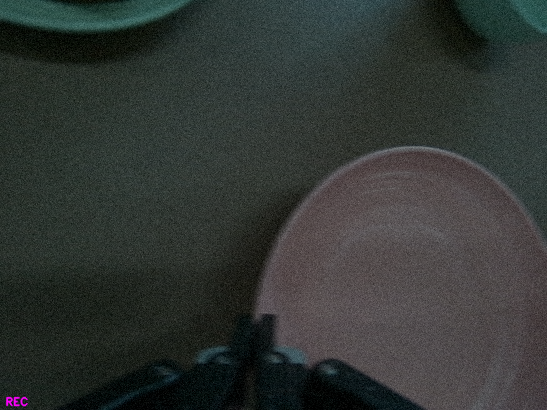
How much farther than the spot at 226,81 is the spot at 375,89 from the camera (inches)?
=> 1.9 inches
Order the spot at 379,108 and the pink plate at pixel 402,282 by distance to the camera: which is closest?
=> the pink plate at pixel 402,282
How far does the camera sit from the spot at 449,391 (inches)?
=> 7.1 inches
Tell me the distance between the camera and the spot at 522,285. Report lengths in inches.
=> 7.3 inches
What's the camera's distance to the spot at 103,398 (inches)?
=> 3.8 inches
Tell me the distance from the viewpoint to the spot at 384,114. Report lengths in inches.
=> 10.3 inches
